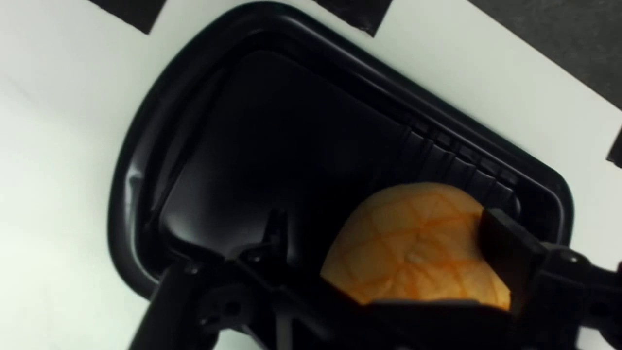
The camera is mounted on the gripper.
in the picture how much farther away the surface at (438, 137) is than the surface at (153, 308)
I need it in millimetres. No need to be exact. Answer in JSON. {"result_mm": 117}
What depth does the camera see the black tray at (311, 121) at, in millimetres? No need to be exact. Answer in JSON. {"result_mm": 200}
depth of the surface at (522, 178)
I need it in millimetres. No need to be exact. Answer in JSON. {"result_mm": 205}
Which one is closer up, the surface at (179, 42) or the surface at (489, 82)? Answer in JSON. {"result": "surface at (179, 42)"}
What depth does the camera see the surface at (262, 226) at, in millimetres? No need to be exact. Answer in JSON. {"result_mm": 202}
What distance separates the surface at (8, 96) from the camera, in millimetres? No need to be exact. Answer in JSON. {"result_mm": 171}
